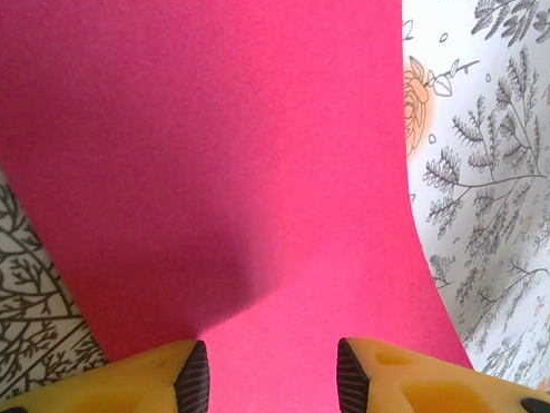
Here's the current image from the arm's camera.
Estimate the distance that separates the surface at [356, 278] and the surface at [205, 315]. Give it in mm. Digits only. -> 52
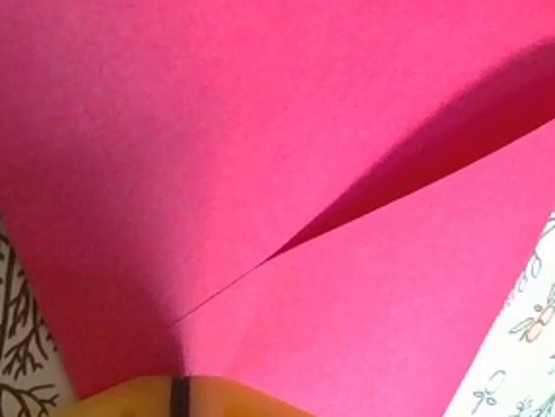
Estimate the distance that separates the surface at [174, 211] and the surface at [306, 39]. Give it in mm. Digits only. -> 24
